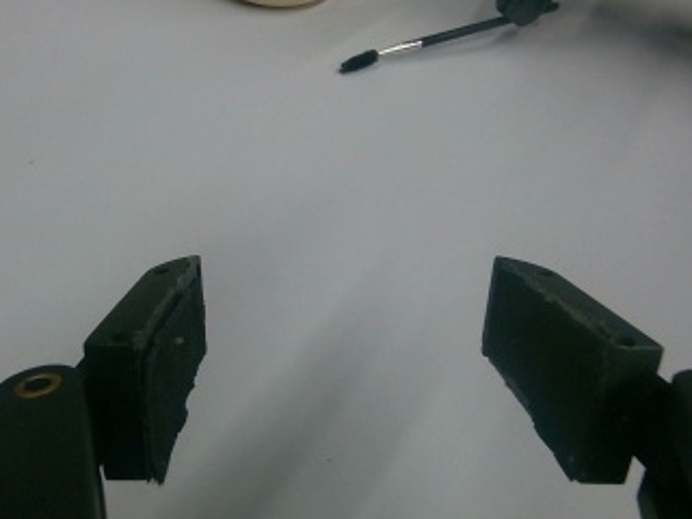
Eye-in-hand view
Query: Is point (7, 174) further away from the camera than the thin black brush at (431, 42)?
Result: nope
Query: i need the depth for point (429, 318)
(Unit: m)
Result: 0.195m
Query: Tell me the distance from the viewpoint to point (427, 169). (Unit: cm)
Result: 24.2cm
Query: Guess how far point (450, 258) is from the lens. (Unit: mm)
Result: 214mm
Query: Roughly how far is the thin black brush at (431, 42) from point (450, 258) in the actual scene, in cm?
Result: 16.0cm
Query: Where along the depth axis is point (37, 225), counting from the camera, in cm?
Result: 18.2cm
